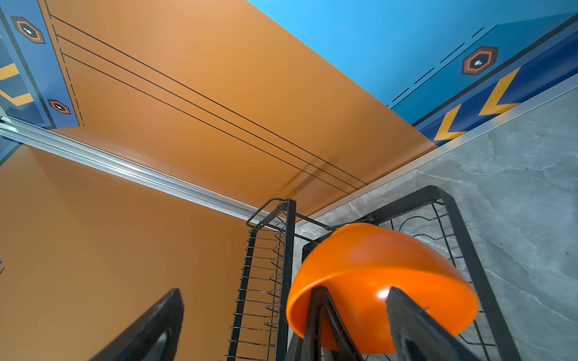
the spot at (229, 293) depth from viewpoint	0.72 meters
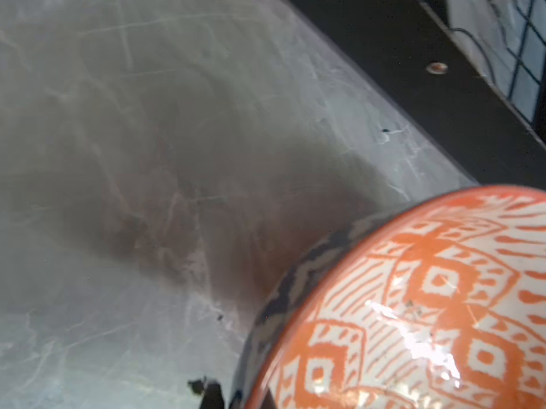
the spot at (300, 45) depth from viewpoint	0.22 meters
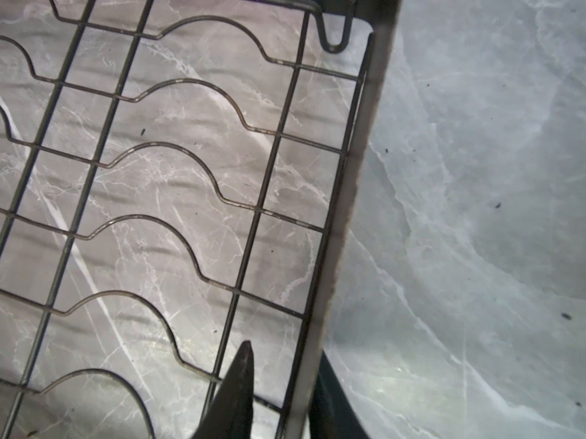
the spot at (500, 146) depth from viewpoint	0.14 meters
